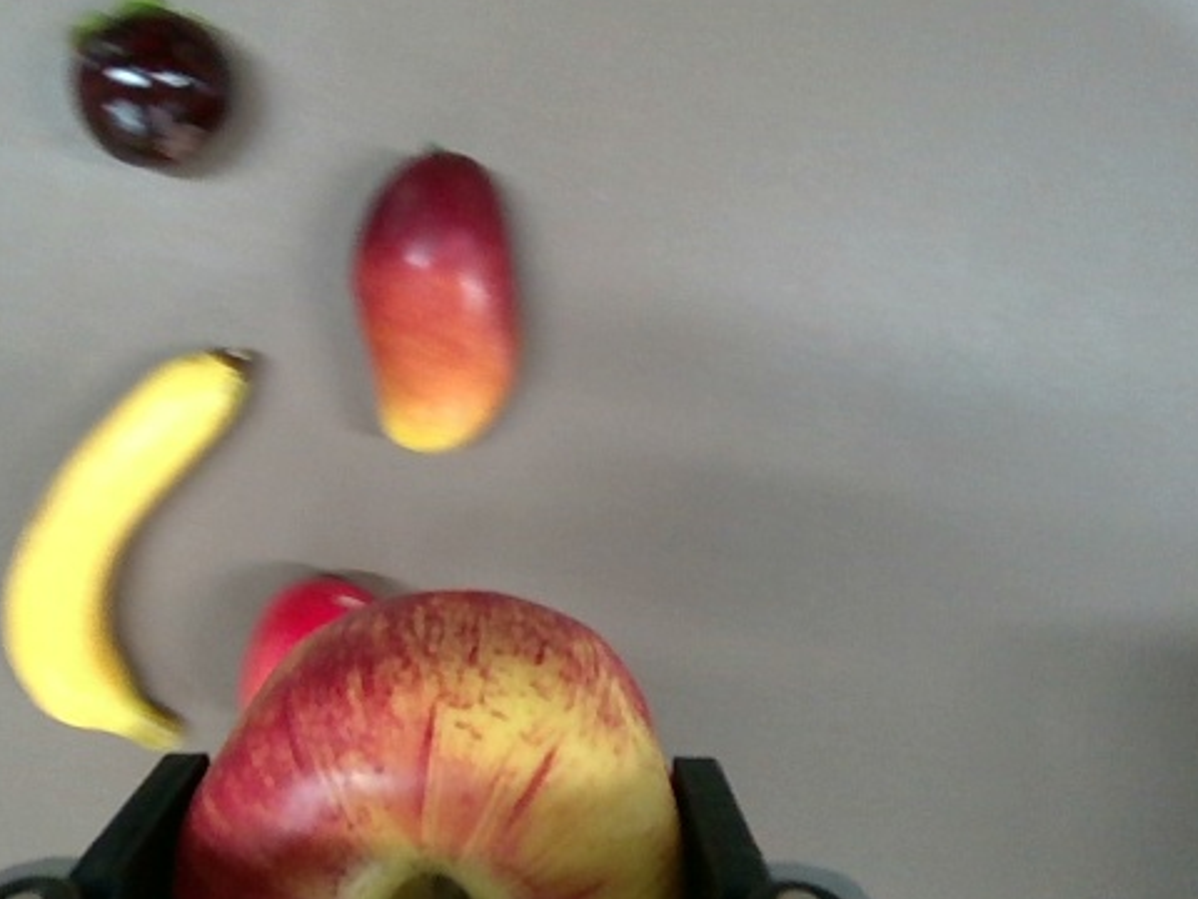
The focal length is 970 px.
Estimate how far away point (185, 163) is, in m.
0.412
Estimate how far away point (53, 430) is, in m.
0.431
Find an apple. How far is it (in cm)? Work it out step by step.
Location: (428, 852)
Edges: (185, 819), (675, 819)
Apparent size = 675 - 185 = 490 px
Real size: about 6.7 cm
Depth = focal length * real size / apparent size = 970 * 6.7 / 490 = 13.3 cm
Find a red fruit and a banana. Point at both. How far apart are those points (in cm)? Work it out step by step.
Red fruit: pixel (433, 270), depth: about 37.4 cm
Banana: pixel (61, 640), depth: about 41.5 cm
Difference in the image plane: about 22.2 cm
Depth difference = 41.5 - 37.4 = 4.1 cm
Total distance = sqrt(difference in the image plane^2 + depth difference^2) = sqrt(22.2^2 + 4.1^2) = 22.6 cm
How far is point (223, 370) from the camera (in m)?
0.404
